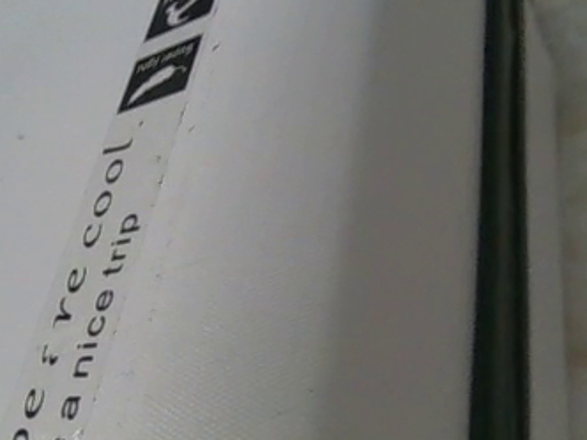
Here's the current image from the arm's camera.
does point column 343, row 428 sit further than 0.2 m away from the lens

no

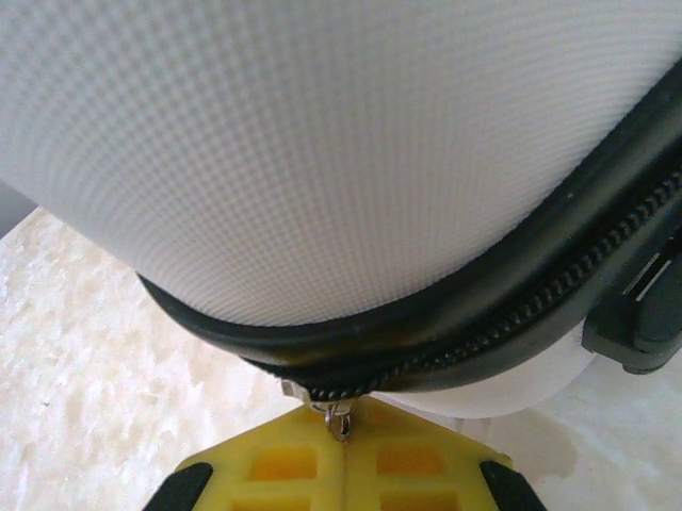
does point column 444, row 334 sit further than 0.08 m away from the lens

no

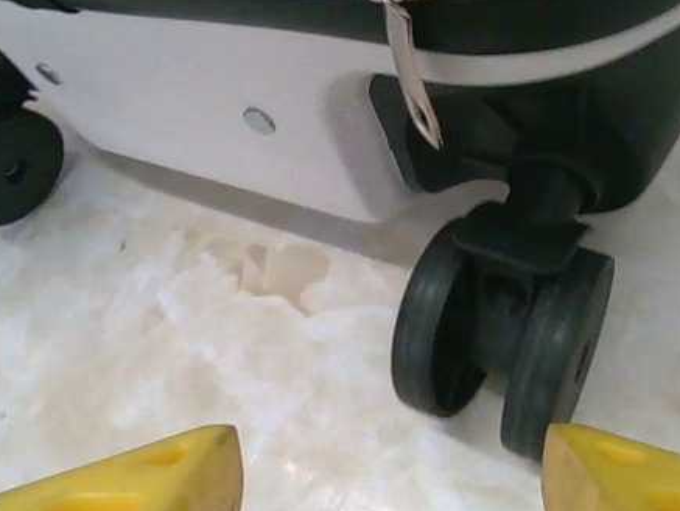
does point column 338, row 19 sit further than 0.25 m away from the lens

no

